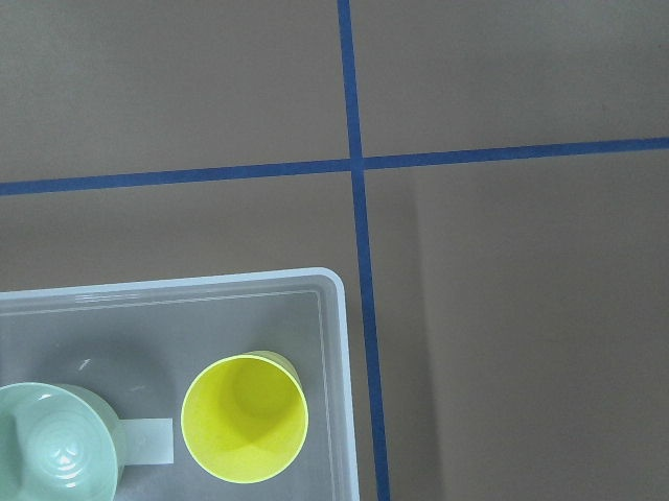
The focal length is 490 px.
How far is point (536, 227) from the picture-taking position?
387 mm

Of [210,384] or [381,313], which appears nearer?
[210,384]

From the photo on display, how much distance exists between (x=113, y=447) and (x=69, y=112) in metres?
0.254

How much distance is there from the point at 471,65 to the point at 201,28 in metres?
0.217

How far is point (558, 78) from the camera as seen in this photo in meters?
0.391

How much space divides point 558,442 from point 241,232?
0.976 feet

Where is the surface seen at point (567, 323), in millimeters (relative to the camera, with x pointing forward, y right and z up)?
(384, 183, -55)

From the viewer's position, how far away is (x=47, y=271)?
14.75 inches

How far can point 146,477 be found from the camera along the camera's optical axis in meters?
0.370

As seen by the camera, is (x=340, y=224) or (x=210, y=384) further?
(x=340, y=224)

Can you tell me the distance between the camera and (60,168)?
37.8 cm

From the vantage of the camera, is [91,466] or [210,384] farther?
[91,466]

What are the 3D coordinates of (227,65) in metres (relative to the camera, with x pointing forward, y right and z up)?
(0.384, -0.085, 0.149)

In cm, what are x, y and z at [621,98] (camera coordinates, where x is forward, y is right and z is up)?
(39.2, 23.2, 12.5)

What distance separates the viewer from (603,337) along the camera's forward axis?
1.262 feet

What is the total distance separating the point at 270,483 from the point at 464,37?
0.384 m

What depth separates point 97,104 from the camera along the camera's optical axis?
380 mm

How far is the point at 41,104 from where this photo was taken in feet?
1.244

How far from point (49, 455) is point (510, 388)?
1.174ft

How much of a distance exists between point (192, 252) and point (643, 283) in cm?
35.8

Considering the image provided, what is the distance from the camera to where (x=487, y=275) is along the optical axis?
1.260 feet
